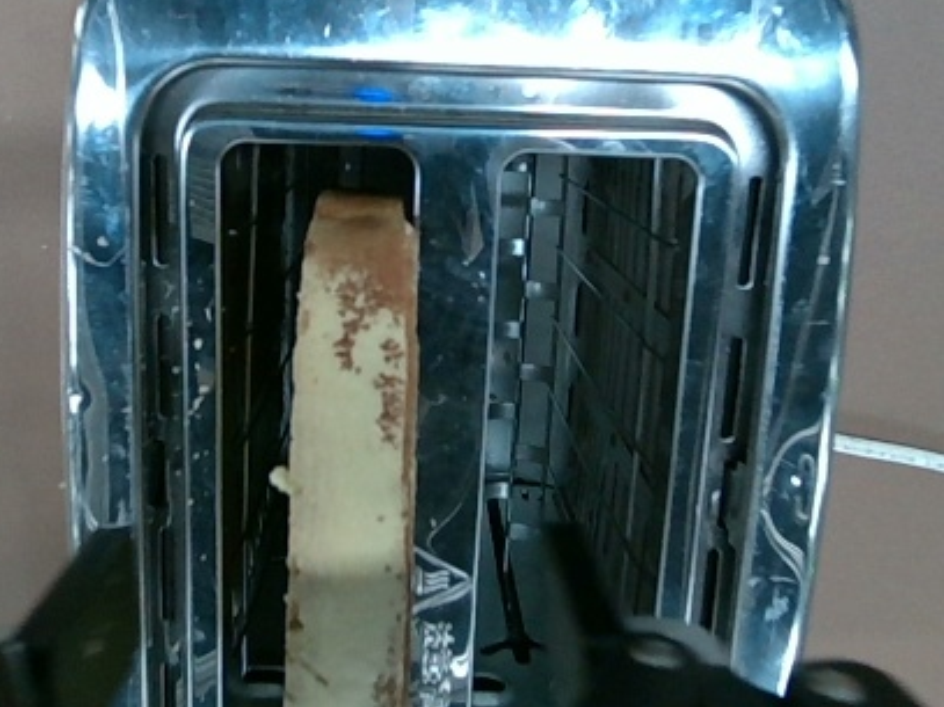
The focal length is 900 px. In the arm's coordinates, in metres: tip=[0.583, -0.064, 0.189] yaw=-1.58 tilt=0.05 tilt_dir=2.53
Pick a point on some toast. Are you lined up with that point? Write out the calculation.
Toast: pixel (351, 439)
Going straight down, the gripper lands at: (338, 557)
Offset right in the picture ≈ 0.005 m
Offset up in the picture ≈ 0.034 m
Picture right, in the arm's axes = (cos(yaw), sin(yaw)) = (cos(-1.58), sin(-1.58)) = (-0.009, -1.000)
Picture up, in the arm's axes = (-sin(yaw), cos(yaw)) = (1.000, -0.009)
Move = offset right * picture right + offset up * picture up = 0.005 * (-0.009, -1.000) + 0.034 * (1.000, -0.009) = (0.034, -0.005) m
Goal = tip + move = (0.583, -0.064) + (0.034, -0.005) = (0.617, -0.069) m
Distance to move = sqrt(0.034^2 + (-0.005)^2) = 0.034 m
Lined up (within 0.02 m)? 0.034 >= 0.02, so no
